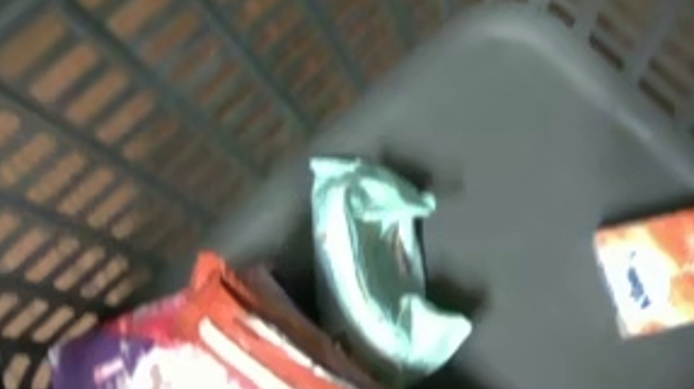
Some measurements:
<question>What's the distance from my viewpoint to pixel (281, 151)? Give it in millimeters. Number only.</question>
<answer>426</answer>
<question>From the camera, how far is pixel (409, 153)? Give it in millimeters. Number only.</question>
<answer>443</answer>
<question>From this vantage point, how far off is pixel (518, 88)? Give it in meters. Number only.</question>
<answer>0.439</answer>
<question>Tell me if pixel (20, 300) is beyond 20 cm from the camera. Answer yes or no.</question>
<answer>Yes</answer>
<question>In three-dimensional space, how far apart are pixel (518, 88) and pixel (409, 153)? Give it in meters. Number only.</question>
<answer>0.072</answer>
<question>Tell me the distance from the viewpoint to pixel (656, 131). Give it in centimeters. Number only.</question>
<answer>41.0</answer>
